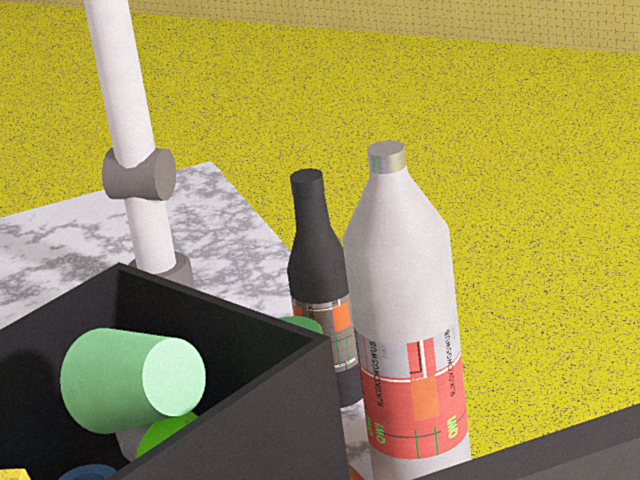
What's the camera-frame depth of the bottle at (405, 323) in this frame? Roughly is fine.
The camera is 4 feet from the bottle at (405, 323).
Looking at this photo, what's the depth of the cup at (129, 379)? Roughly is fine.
Maybe 4 feet.
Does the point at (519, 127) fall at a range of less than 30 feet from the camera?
yes
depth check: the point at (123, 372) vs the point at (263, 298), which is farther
The point at (263, 298), by depth.
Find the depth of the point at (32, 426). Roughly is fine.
The depth is 5 feet.
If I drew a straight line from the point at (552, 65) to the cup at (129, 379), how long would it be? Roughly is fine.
The distance is about 10 feet.
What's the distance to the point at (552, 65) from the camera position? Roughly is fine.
About 14 feet from the camera.
